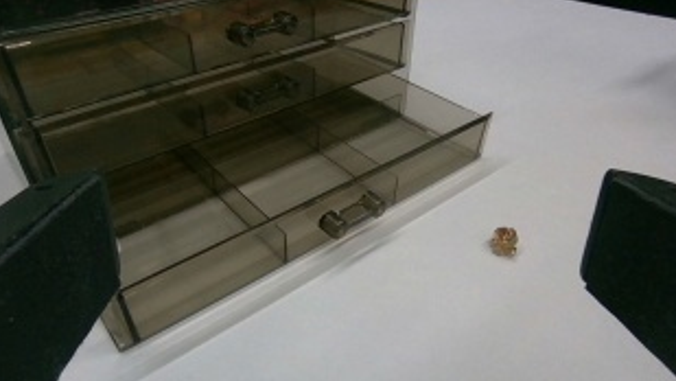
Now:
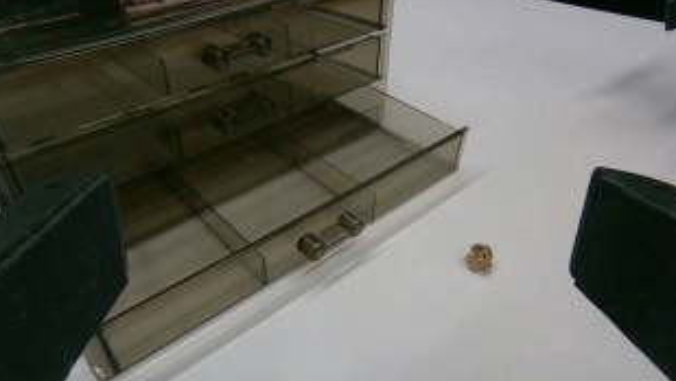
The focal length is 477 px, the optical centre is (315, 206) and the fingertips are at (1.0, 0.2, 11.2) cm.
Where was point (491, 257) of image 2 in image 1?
[515, 240]
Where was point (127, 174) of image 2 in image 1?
[150, 149]
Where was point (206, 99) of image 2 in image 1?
[230, 77]
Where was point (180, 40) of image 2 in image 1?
[206, 15]
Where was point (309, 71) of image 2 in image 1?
[329, 57]
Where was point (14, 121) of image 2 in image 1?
[43, 87]
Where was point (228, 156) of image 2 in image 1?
[248, 141]
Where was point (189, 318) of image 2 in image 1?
[209, 292]
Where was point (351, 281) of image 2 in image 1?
[372, 261]
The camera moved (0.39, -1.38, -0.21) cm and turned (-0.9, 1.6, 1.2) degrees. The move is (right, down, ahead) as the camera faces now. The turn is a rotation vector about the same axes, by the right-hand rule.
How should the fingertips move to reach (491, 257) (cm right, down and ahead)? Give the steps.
Same point in image 1: (515, 240)
Lens distortion: small
Corrected for the turn = (515, 240) rotated by (0.9, -1.6, -1.2) degrees = (500, 228)
Parallax in y = 228 - 257 = -29 px
Pixels from centre = 228 - 206 = 22 px
Depth = (focal length * move down - pixels from centre * move ahead) / parallax = (477 * (-1.38) - 22 * (-0.21)) / (-29) = (-658.26 - (-4.62)) / (-29) = -653.64 / (-29) = 22.5 cm
Right of the camera = (x - centre x) * depth / focal length = (491 - 315) * 22.5 / 477 = 8.3 cm
Down from the camera = (y - centre y) * depth / focal length = (257 - 206) * 22.5 / 477 = 2.4 cm
Offset = (right, down, depth) - fingertips = (8.3, 2.4, 22.5) - (1.0, 0.2, 11.2) = (7.3, 2.2, 11.3) cm
Would the fingertips close on that exact spot? no
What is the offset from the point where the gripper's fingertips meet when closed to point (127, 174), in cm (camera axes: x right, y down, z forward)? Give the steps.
Same point in image 1: (150, 149)
Lens distortion: small
Corrected for the turn = (150, 149) rotated by (0.9, -1.6, -1.2) degrees = (133, 144)
Parallax in y = 144 - 174 = -30 px
Pixels from centre = 144 - 206 = -62 px
Depth = (focal length * move down - pixels from centre * move ahead) / parallax = (477 * (-1.38) - (-62) * (-0.21)) / (-30) = (-658.26 - 13.02) / (-30) = -671.28 / (-30) = 22.4 cm
Right of the camera = (x - centre x) * depth / focal length = (127 - 315) * 22.4 / 477 = -8.8 cm
Down from the camera = (y - centre y) * depth / focal length = (174 - 206) * 22.4 / 477 = -1.5 cm
Offset = (right, down, depth) - fingertips = (-8.8, -1.5, 22.4) - (1.0, 0.2, 11.2) = (-9.8, -1.7, 11.2) cm
Would the fingertips close on that exact spot? no
